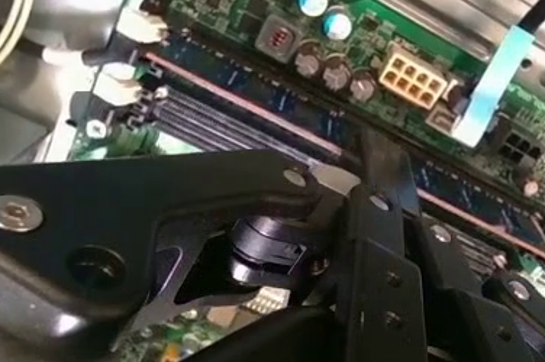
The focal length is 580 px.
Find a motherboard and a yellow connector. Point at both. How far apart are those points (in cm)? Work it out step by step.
Motherboard: pixel (280, 57), depth ≈ 16.7 cm
Yellow connector: pixel (408, 76), depth ≈ 16.7 cm
Offset across the image ≈ 3.8 cm
Depth offset = 16.7 − 16.7 = 0.0 cm
Distance = √(offset across the image² + depth offset²) = √(3.8² + 0.0²) = 3.8 cm
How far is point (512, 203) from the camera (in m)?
0.189
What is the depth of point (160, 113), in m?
0.179
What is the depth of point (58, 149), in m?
0.199
